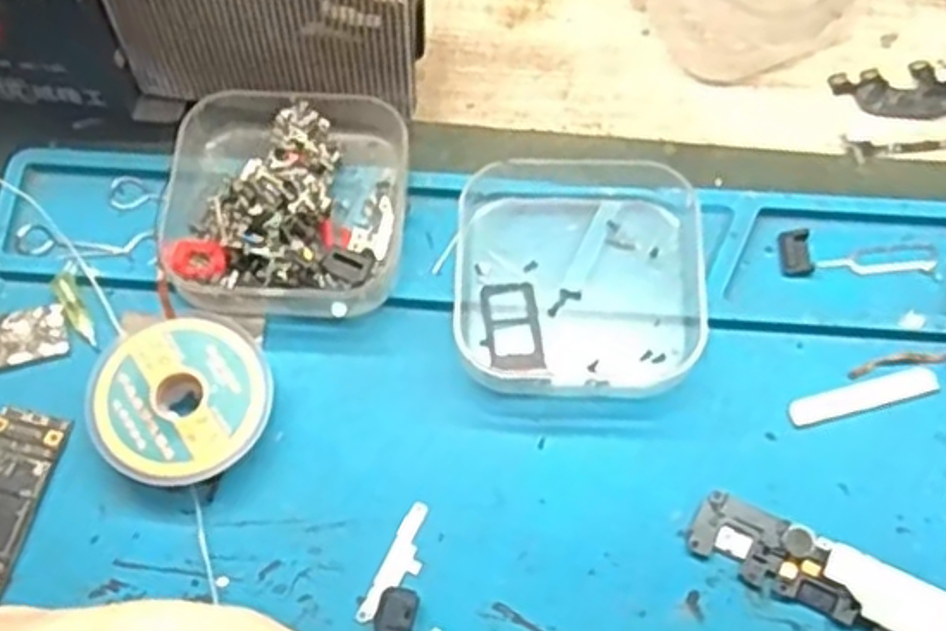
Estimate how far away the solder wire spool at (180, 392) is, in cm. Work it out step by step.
Endpoints: (87, 399), (274, 399)
Real span ≈ 4.8 cm
Span in the image = 274 - 87 = 187 px
Focal length ≈ 1030 px
Distance from the camera = focal length * real span / span in the image = 1030 * 4.8 / 187 = 26.4 cm
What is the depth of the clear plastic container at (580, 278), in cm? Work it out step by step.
Endpoints: (453, 278), (705, 278)
Real span ≈ 6.6 cm
Span in the image = 705 - 453 = 252 px
Distance from the camera = focal length * real span / span in the image = 1030 * 6.6 / 252 = 27.0 cm
